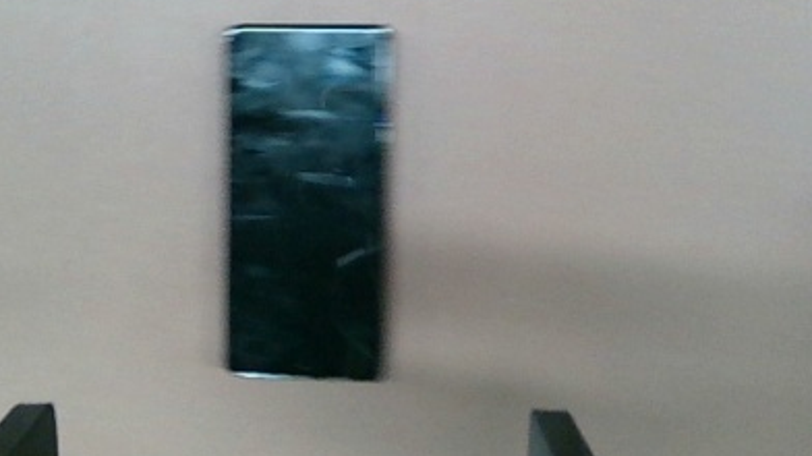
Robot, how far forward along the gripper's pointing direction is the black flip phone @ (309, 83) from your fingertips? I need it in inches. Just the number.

7.9

